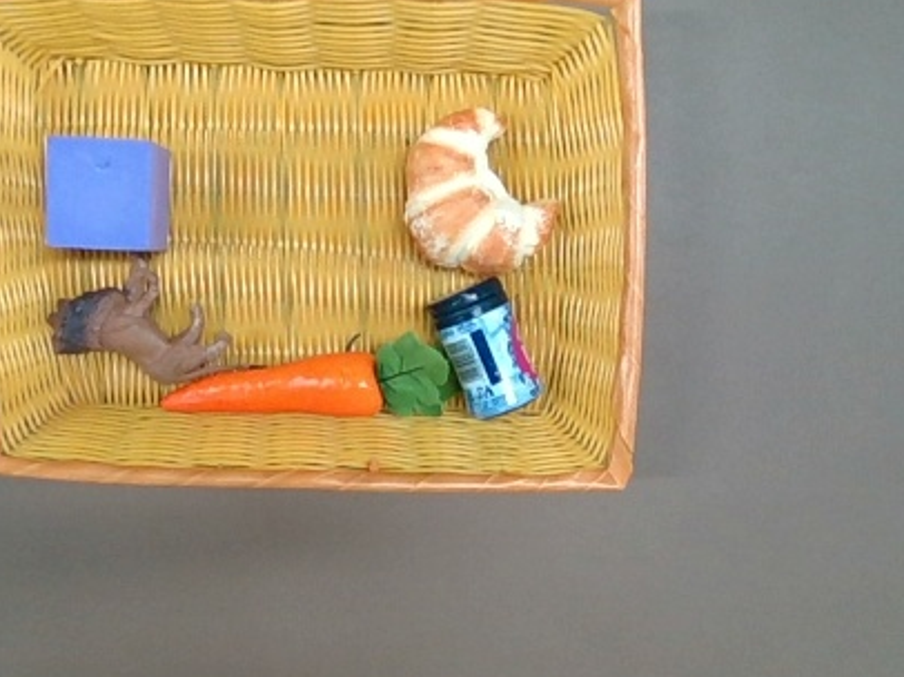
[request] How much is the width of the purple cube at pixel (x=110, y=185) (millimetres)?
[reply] 66 millimetres
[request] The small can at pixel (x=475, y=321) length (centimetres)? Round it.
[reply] 8 centimetres
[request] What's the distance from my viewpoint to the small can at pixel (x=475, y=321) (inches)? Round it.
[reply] 20 inches
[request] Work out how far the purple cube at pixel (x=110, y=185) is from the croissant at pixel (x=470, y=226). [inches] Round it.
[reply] 8 inches
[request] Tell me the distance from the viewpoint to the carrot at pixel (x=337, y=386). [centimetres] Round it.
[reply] 53 centimetres
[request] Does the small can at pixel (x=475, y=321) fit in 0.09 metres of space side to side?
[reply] yes
